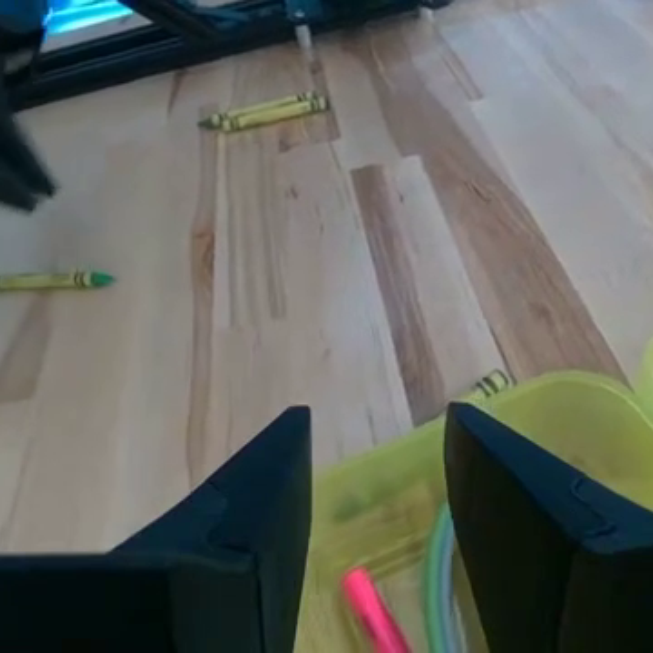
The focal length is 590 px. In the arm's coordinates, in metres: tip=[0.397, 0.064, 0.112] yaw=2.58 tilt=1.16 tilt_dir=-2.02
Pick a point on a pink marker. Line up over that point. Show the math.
Pink marker: pixel (374, 615)
Where the gripper would land: (437, 627)
Gap right in the picture ≈ -0.020 m
Gap up in the picture ≈ 0.003 m
Picture right, in the arm's axes = (cos(yaw), sin(yaw)) = (cos(2.58), sin(2.58)) = (-0.846, 0.533)
Picture up, in the arm's axes = (-sin(yaw), cos(yaw)) = (-0.533, -0.846)
Move = gap right × picture right + gap up × picture up = -0.020 × (-0.846, 0.533) + 0.003 × (-0.533, -0.846) = (0.015, -0.013) m
Target = tip + move = (0.397, 0.064) + (0.015, -0.013) = (0.412, 0.051) m
Distance to move = √(0.015² + (-0.013)²) = 0.01985 m
Already lined up (within 0.02 m)? 0.01985 < 0.02, so yes
